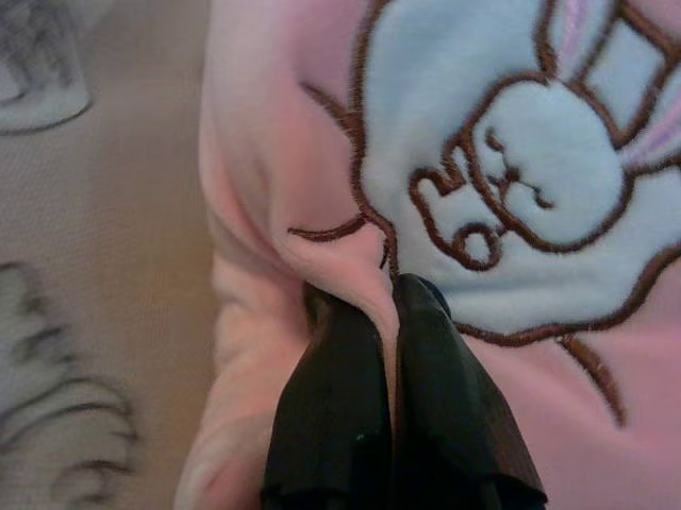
| the embroidered bunny at pixel (501, 159) distance from viewpoint | 0.102 metres |
| the surface at (273, 312) observed depth | 0.100 metres |
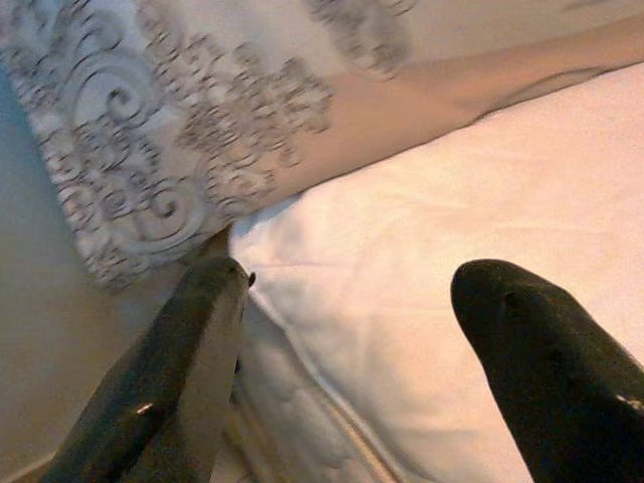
| the surface at (268, 66) distance from viewpoint | 0.339 metres |
| the surface at (408, 239) observed depth | 0.341 metres |
